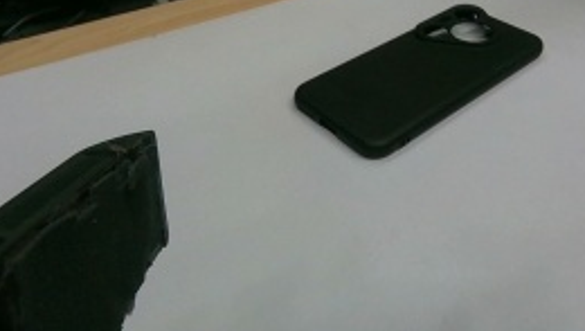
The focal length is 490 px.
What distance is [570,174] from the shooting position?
234 mm

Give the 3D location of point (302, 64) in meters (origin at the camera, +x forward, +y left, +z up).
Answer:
(0.331, -0.008, 0.069)

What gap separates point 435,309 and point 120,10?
6.102ft

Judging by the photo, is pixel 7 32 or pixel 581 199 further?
pixel 7 32

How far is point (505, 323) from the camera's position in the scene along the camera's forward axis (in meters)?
0.185

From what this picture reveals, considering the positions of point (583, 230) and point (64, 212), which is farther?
point (583, 230)

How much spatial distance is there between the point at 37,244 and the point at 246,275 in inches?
6.19

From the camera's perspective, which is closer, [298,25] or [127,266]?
[127,266]

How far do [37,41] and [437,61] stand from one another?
0.329 meters

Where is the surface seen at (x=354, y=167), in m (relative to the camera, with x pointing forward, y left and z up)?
(0.255, -0.033, -0.001)

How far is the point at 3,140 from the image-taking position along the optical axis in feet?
0.992

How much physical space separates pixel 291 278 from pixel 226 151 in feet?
0.296

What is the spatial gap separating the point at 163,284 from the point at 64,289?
15.5 cm

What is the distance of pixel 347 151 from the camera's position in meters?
0.264

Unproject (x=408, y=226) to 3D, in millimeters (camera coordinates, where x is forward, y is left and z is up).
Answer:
(224, -54, -28)

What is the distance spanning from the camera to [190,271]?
22.1cm

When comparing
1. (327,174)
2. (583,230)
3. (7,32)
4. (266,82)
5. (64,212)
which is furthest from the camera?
(7,32)

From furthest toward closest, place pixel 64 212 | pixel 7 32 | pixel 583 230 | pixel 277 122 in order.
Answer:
1. pixel 7 32
2. pixel 277 122
3. pixel 583 230
4. pixel 64 212

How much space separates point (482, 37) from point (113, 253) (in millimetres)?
311

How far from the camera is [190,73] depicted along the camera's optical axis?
0.336 meters

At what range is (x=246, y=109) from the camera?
301 mm

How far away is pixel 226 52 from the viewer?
13.83 inches

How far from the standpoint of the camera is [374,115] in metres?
0.269
